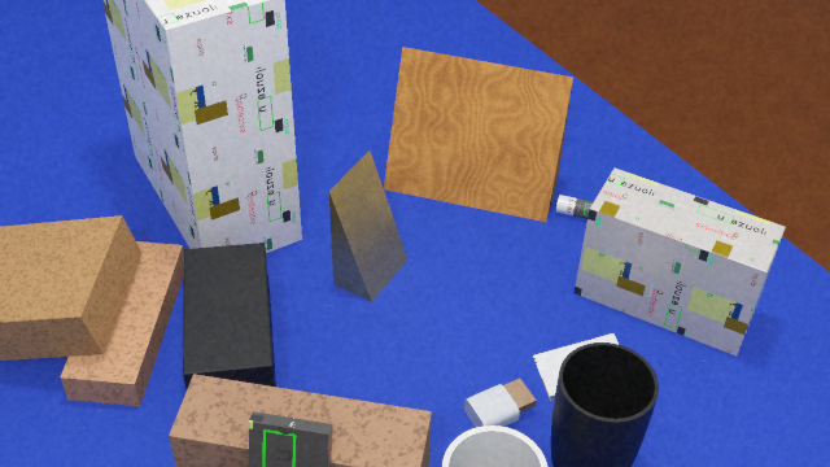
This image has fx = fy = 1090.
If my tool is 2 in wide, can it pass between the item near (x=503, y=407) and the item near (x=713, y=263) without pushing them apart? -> Yes
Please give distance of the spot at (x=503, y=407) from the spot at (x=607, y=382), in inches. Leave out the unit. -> 3
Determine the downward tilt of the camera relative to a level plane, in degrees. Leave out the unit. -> 45
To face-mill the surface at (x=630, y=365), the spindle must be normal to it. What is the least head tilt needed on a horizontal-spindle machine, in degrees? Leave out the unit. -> 0
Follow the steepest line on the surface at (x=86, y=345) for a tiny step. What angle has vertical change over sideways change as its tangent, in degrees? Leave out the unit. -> 90
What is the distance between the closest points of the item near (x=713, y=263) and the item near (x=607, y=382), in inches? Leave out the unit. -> 4
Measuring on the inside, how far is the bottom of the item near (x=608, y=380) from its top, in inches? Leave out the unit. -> 3
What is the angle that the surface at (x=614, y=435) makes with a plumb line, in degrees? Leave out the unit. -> 1
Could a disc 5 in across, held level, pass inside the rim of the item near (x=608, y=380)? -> No
